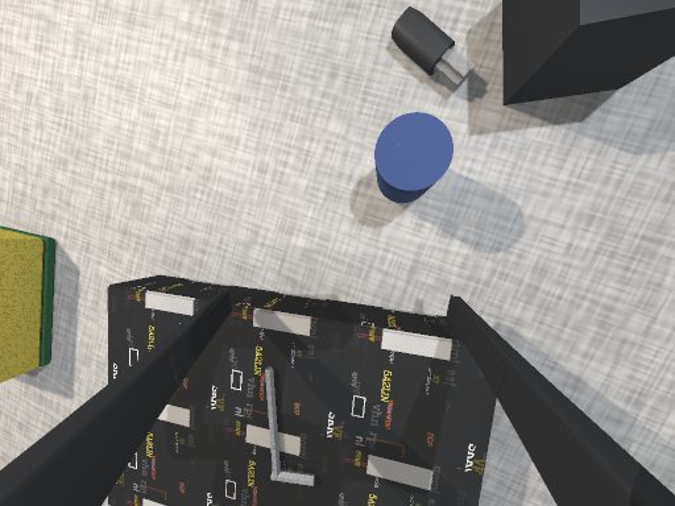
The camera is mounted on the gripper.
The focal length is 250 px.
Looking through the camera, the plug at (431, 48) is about 12.0cm away.
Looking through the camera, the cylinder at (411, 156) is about 9.6cm away.
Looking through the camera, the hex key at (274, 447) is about 12.6cm away.
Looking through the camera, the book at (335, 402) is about 12.2cm away.
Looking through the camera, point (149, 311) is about 13.7cm away.
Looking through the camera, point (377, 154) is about 9.9cm away.
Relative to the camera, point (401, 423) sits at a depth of 11.7cm.
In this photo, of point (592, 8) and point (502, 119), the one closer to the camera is point (592, 8).
